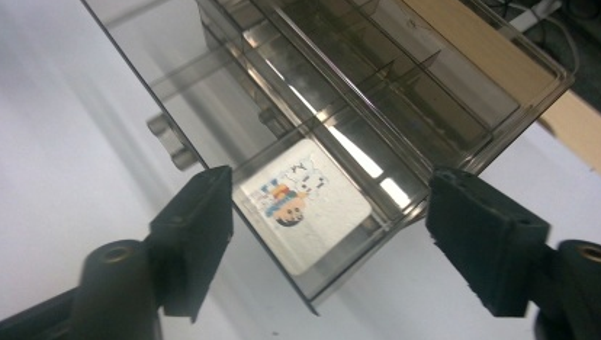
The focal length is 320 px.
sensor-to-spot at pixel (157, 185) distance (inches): 9.6
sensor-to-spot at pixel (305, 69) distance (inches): 7.6
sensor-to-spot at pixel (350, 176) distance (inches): 7.0
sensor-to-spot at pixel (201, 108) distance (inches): 10.8
